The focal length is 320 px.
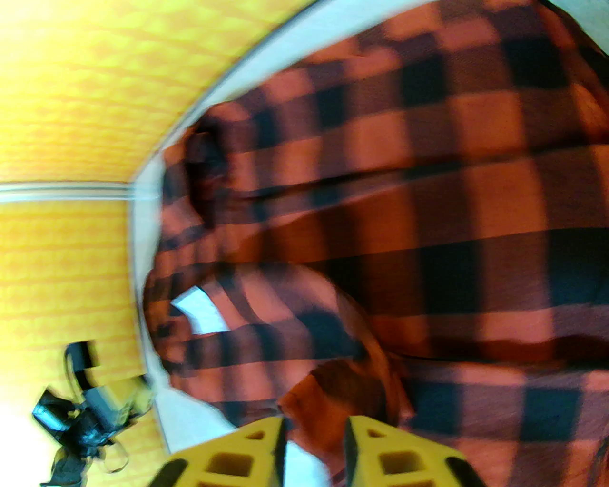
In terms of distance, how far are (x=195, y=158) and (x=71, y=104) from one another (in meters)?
0.259

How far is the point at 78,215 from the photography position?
60.9cm

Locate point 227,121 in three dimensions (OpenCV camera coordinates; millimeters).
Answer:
(-75, -135, 291)

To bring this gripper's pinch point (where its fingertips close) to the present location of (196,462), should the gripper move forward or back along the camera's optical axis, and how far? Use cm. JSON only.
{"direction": "back", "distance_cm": 3.2}

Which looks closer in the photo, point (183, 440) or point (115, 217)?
point (183, 440)

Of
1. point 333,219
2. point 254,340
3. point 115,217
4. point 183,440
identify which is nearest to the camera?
point 333,219

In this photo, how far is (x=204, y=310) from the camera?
339 millimetres

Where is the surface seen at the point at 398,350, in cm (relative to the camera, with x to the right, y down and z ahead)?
(6.0, 5.8, 18.8)

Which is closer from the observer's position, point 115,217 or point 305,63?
point 305,63

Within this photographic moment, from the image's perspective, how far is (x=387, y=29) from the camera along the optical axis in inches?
6.98

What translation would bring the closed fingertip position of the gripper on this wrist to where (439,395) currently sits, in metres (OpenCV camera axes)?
(0.077, 0.031, 0.069)

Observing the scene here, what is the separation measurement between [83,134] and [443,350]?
1.926 ft

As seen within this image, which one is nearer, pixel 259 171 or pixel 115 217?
pixel 259 171

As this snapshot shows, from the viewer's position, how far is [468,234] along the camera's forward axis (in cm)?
15.4

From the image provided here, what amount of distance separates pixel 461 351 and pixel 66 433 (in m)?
0.492

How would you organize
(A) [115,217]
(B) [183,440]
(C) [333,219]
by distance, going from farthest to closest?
(A) [115,217], (B) [183,440], (C) [333,219]

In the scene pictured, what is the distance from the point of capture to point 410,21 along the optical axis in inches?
6.38

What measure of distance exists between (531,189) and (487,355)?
0.091m

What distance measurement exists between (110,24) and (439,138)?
0.340 meters

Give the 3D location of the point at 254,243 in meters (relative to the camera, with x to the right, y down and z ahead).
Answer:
(-0.043, -0.013, 0.286)

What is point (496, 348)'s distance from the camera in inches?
5.59

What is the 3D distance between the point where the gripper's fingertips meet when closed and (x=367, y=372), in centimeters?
10.2

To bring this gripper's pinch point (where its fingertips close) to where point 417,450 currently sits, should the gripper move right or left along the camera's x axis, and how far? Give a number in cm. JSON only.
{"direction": "right", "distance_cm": 2.7}

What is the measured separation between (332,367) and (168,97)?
0.418 meters

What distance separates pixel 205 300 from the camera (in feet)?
1.086

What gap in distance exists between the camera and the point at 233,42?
0.988 ft

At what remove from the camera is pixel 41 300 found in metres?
0.526
